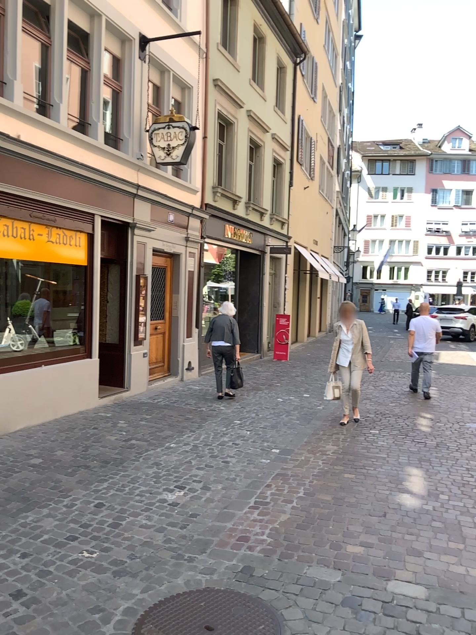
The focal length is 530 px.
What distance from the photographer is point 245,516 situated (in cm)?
386

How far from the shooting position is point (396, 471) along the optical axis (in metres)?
4.91

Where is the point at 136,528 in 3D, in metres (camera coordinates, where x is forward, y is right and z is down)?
(3.59, -0.70, 1.44)

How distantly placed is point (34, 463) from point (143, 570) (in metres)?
2.09

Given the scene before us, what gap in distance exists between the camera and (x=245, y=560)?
321 centimetres

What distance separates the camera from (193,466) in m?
4.92

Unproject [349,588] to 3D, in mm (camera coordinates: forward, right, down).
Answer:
(2916, 609, 1500)

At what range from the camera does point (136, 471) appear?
470cm

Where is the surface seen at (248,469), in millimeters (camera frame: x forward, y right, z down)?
(4902, 82, 1418)

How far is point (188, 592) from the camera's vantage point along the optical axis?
9.37 ft

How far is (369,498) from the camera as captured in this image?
4.23 meters

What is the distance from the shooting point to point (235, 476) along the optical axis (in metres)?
4.70

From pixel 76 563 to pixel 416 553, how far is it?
2082 mm

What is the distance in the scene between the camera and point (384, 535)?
3.56 m
